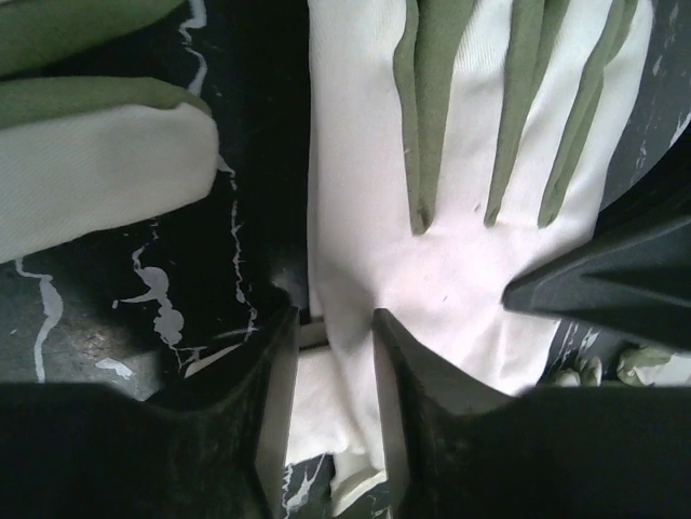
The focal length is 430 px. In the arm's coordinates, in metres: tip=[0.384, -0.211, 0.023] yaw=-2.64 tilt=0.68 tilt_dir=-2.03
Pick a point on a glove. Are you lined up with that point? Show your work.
Glove: at (102, 151)
Going straight down, the gripper lands at: (335, 316)
Offset right in the image ≈ -0.059 m
Offset up in the image ≈ 0.067 m
Image right, in the arm's axes = (cos(yaw), sin(yaw)) = (cos(-2.64), sin(-2.64)) = (-0.877, -0.481)
Image up, in the arm's axes = (-sin(yaw), cos(yaw)) = (0.481, -0.877)
Move = offset right × image right + offset up × image up = -0.059 × (-0.877, -0.481) + 0.067 × (0.481, -0.877) = (0.084, -0.030) m
Goal = tip + move = (0.384, -0.211) + (0.084, -0.030) = (0.468, -0.241) m
Length of the move = √(0.084² + (-0.030)²) = 0.089 m
Lined up (within 0.02 m)? 0.089 ≥ 0.02, so no
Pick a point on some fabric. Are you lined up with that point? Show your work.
Fabric: at (443, 278)
Going straight down, the gripper lands at: (335, 316)
Offset right in the image ≈ 0.047 m
Offset up in the image ≈ 0.003 m
Image right, in the arm's axes = (cos(yaw), sin(yaw)) = (cos(-2.64), sin(-2.64)) = (-0.877, -0.481)
Image up, in the arm's axes = (-sin(yaw), cos(yaw)) = (0.481, -0.877)
Move = offset right × image right + offset up × image up = 0.047 × (-0.877, -0.481) + 0.003 × (0.481, -0.877) = (-0.040, -0.025) m
Goal = tip + move = (0.384, -0.211) + (-0.040, -0.025) = (0.344, -0.236) m
Length of the move = √((-0.040)² + (-0.025)²) = 0.047 m
Lined up (within 0.02 m)? 0.047 ≥ 0.02, so no
